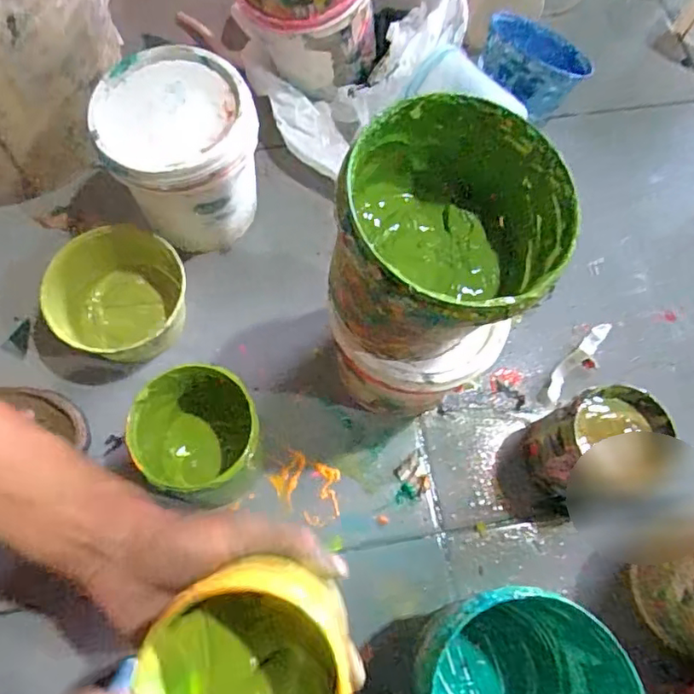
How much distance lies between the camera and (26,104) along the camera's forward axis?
0.485m

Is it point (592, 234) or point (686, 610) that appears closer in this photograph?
point (686, 610)

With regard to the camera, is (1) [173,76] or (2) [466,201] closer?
(2) [466,201]

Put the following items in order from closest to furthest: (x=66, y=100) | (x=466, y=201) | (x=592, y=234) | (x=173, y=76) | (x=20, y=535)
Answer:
(x=20, y=535)
(x=466, y=201)
(x=173, y=76)
(x=66, y=100)
(x=592, y=234)

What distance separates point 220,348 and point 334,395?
11.0 cm

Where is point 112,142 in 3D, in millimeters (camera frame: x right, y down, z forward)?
(-178, -155, 450)

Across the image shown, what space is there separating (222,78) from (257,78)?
13.0 centimetres

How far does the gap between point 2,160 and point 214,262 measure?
197 mm

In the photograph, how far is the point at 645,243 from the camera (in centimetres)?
58.6

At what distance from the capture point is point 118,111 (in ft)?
1.513

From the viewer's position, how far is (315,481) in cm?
49.2

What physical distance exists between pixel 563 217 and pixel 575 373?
0.244 metres

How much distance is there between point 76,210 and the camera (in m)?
0.572

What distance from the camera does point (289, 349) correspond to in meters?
0.522

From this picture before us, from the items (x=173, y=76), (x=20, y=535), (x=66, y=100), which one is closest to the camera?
(x=20, y=535)

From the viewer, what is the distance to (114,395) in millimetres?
506

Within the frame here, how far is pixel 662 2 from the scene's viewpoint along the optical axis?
675mm

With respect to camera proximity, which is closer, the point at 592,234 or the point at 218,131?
the point at 218,131

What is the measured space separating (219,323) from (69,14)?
0.892 ft

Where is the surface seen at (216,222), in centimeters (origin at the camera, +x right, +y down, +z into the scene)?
(-11.5, -11.1, 52.4)

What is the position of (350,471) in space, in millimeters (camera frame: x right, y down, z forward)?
(3, 104, 494)

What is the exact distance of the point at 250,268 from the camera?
55.3 centimetres

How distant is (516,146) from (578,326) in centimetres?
25.9
